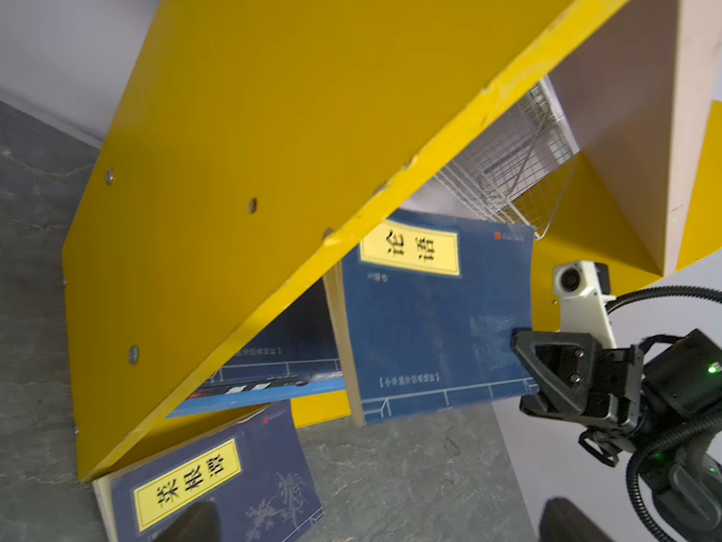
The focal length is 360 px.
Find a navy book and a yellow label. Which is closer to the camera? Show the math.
Navy book: at (429, 291), depth ≈ 24.7 cm
Yellow label: at (165, 495), depth ≈ 28.4 cm
Comparison: 24.7 < 28.4
Answer: navy book
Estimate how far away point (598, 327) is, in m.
0.333
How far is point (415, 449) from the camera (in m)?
0.582
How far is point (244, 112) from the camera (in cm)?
14.8
